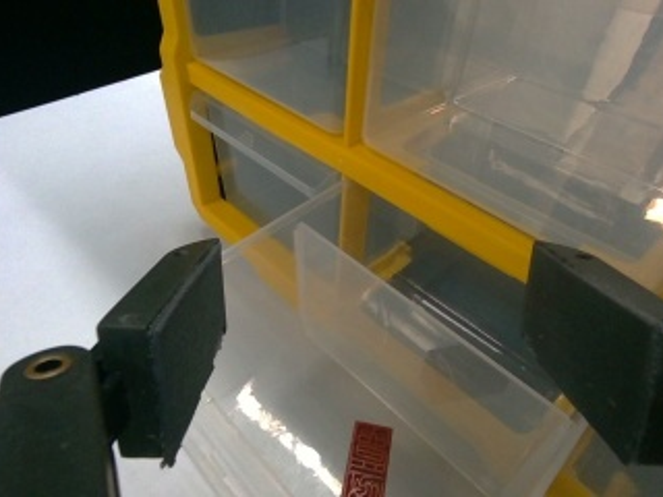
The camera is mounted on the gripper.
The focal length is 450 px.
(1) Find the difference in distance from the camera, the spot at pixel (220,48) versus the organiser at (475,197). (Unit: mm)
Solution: It's 65 millimetres farther away.
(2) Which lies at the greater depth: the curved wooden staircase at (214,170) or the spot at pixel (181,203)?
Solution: I can't see the curved wooden staircase here.
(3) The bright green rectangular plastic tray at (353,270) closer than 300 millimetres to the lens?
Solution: I'd need a view that shows the bright green rectangular plastic tray, and this one doesn't.
